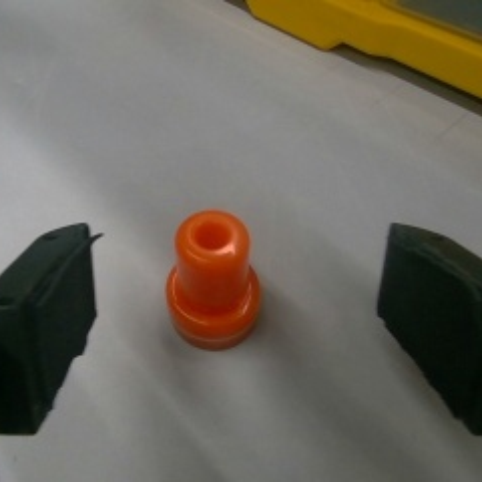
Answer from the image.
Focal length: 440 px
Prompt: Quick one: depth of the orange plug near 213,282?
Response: 104 mm from the camera.

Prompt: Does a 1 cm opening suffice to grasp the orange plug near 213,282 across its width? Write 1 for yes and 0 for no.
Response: 0

